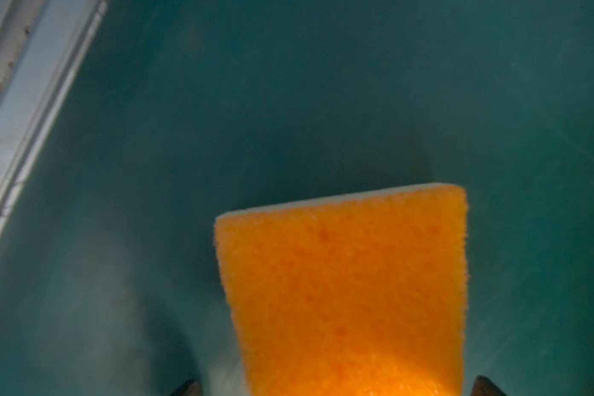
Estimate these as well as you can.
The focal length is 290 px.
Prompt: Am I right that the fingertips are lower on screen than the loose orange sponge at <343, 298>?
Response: yes

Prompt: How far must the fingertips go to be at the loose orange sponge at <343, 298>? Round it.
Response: 0.04 meters

